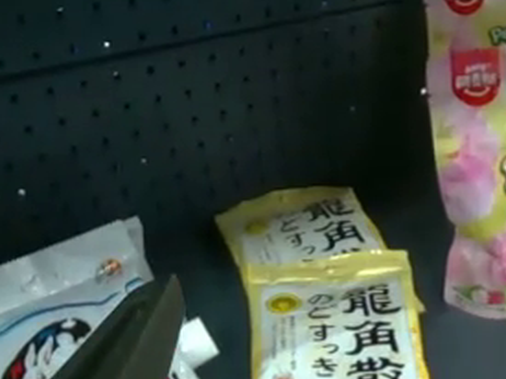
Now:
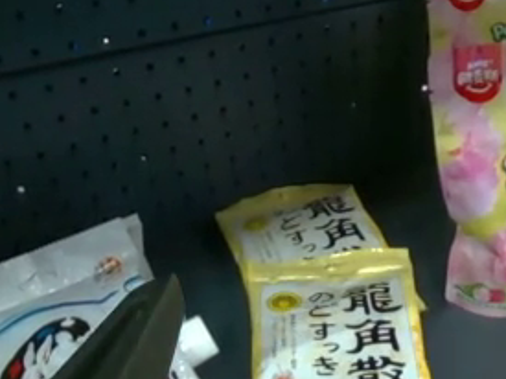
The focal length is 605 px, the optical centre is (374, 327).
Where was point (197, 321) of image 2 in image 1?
[197, 322]
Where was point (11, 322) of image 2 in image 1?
[13, 324]
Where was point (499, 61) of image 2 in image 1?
[497, 65]
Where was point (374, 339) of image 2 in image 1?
[373, 340]
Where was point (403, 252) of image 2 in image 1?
[402, 254]
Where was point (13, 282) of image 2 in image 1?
[15, 284]
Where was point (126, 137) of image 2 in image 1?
[126, 139]
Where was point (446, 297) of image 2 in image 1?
[445, 299]
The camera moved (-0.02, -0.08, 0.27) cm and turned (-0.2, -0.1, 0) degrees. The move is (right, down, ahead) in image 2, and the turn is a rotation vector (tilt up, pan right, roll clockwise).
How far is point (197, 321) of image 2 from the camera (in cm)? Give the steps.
Same point in image 1: (197, 322)
Lens distortion: small
Corrected for the turn = (197, 322) rotated by (0.2, 0.1, 0) degrees = (198, 320)
Shift in x = 198 − 197 = 1 px, too small to triangulate
Estimated depth ≈ 44.6 cm
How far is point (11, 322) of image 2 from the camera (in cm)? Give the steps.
Same point in image 1: (13, 324)
Lens distortion: small
Corrected for the turn = (13, 324) rotated by (0.2, 0.1, 0) degrees = (14, 322)
Shift in x = 14 − 11 = 3 px, too small to triangulate
Estimated depth ≈ 42.1 cm
